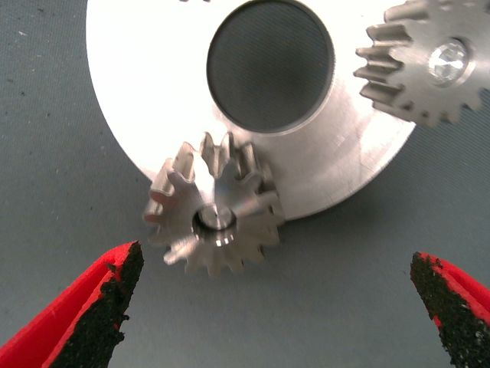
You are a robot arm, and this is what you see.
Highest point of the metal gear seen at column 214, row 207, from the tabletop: 3.8 cm
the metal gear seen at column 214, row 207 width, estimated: 4.6 cm
